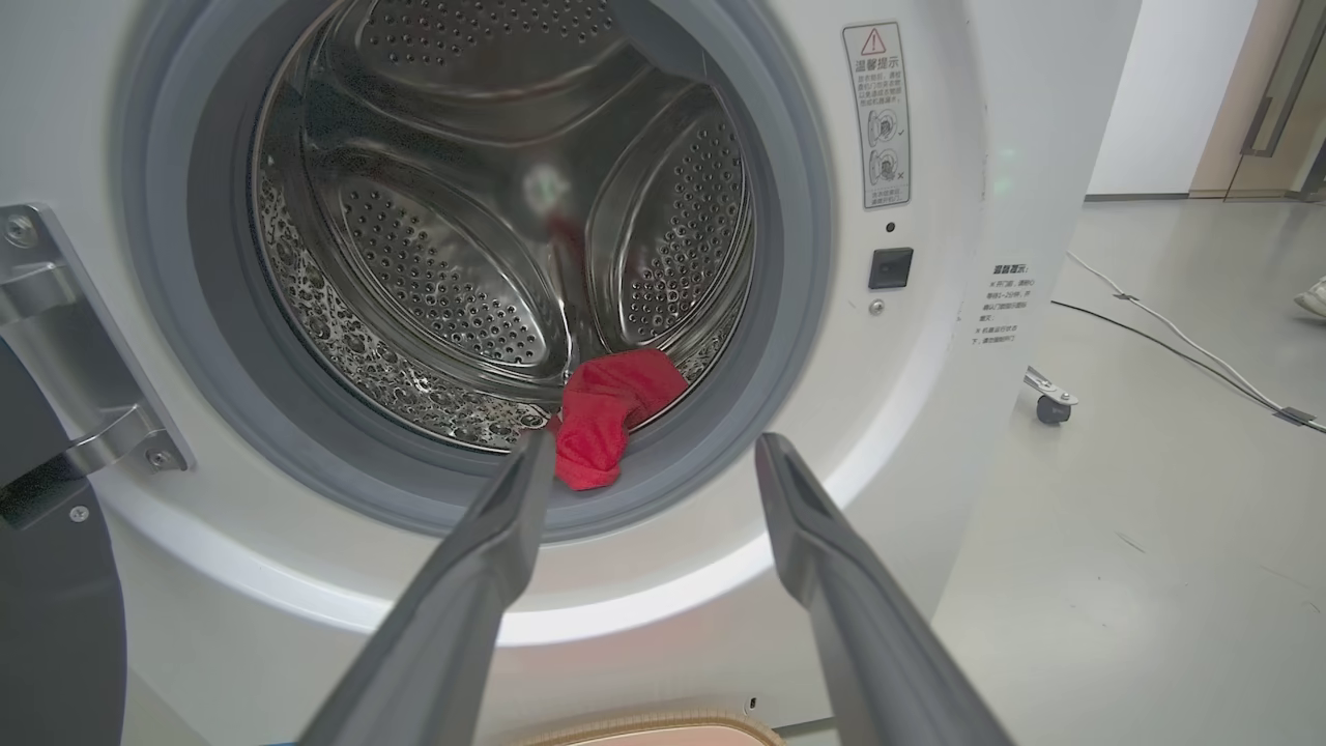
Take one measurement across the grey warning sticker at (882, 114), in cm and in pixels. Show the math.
Real span ≈ 2.1 cm
Endpoints: (857, 117), (909, 111)
Span in pixels = sqrt((909 - 857)^2 + (117 - 111)^2) = 52 px
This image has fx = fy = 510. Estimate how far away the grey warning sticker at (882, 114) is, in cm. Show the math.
Distance from the camera = focal length * real span / span in pixels = 510 * 2.1 / 52 = 20.6 cm
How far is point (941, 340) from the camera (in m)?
0.240
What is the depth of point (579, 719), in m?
0.393
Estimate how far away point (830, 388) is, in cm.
26.3
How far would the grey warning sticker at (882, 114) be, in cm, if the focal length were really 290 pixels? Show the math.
Distance from the camera = focal length * real span / span in pixels = 290 * 2.1 / 52 = 11.7 cm
